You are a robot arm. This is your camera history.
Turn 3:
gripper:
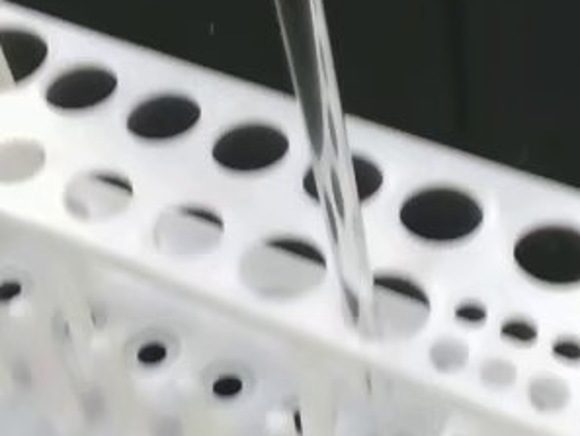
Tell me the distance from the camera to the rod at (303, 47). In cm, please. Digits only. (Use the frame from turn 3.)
20.1
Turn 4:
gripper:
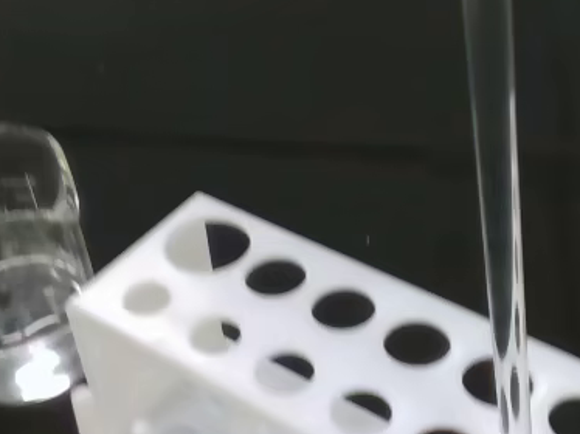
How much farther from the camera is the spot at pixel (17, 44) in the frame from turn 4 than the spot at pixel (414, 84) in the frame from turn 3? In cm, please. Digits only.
18.1
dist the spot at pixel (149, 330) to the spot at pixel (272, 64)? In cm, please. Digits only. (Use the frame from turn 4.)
32.4
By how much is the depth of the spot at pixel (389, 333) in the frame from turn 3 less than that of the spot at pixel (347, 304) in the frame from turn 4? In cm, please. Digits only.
4.7
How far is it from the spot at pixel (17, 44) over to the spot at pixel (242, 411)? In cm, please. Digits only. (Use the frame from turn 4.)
42.3
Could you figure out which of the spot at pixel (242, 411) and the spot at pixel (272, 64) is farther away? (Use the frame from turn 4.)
spot at pixel (272, 64)
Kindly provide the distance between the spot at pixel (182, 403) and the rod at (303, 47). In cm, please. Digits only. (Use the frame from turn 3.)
13.3
